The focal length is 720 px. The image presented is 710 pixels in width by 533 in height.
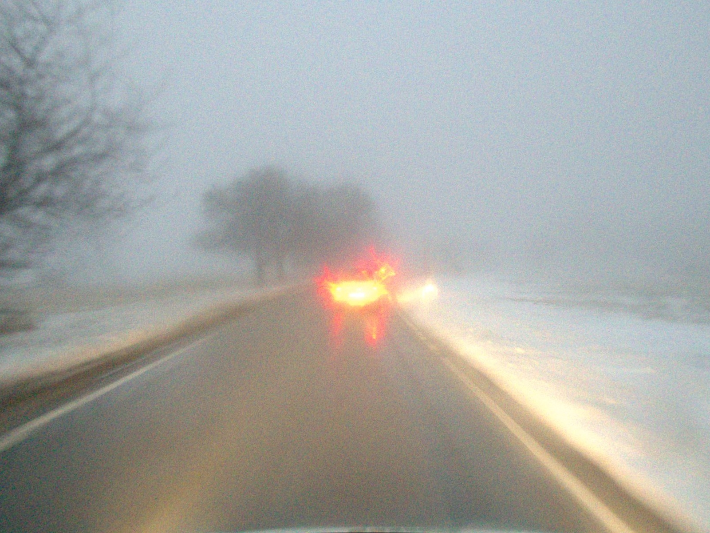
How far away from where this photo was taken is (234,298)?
97.1 feet

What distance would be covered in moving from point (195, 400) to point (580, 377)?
5030mm

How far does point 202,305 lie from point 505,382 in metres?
15.8

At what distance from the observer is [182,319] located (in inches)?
732

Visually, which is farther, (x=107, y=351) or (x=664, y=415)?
(x=107, y=351)

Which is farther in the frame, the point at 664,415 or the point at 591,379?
the point at 591,379

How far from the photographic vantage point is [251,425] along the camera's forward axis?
673 centimetres

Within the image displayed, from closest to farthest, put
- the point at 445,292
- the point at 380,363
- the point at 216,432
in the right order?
1. the point at 216,432
2. the point at 380,363
3. the point at 445,292

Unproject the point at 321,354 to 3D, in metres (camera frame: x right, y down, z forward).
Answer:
(-0.57, 1.43, 12.27)

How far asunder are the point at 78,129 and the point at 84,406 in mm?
8009

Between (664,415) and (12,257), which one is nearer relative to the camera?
(664,415)

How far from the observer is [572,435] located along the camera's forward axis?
21.3ft

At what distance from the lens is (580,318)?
21.3 m

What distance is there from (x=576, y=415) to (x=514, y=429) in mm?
678

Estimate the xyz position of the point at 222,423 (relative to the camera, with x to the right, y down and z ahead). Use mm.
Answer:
(-1247, 1420, 6807)

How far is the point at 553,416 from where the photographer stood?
7.17m

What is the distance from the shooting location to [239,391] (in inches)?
335

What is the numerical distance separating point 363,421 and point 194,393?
2361 mm

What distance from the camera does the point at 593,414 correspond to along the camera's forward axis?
276 inches

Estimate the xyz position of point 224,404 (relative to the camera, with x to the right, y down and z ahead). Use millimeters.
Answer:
(-1417, 1428, 7806)

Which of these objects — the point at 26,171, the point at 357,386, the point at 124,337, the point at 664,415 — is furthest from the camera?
the point at 124,337

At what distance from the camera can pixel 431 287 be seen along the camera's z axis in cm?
2396

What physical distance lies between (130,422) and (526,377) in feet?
15.9
